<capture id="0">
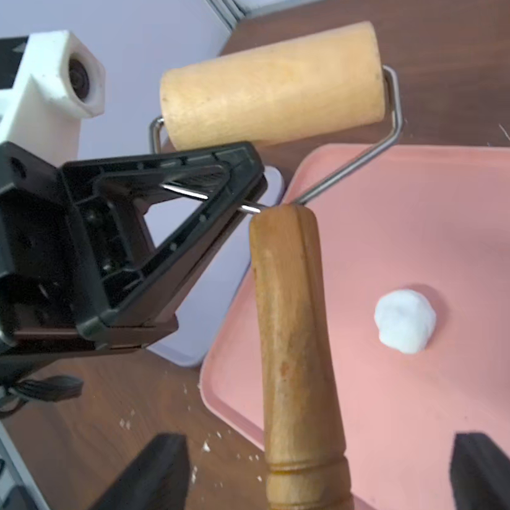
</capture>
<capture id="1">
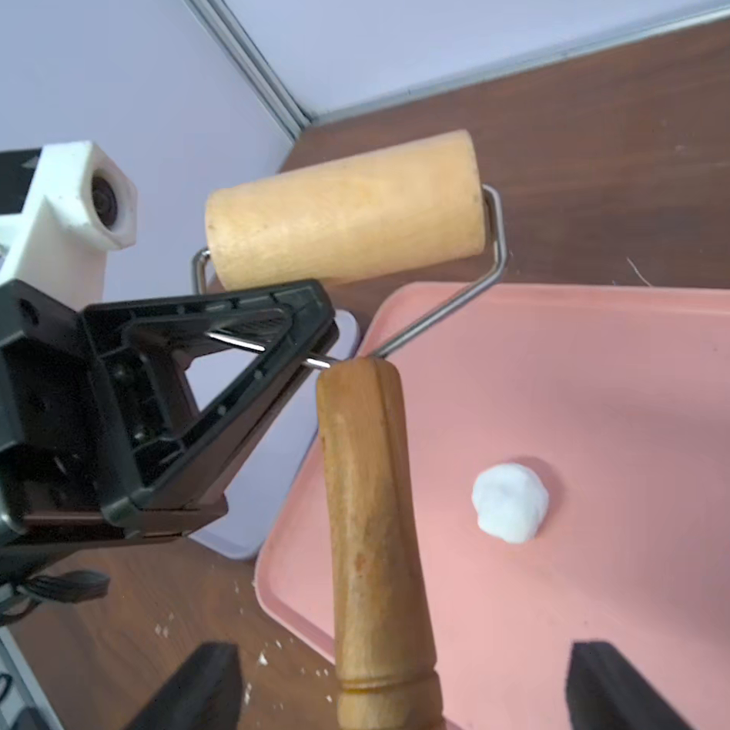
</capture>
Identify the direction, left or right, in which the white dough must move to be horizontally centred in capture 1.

Left.

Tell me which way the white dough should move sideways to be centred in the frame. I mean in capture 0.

Left.

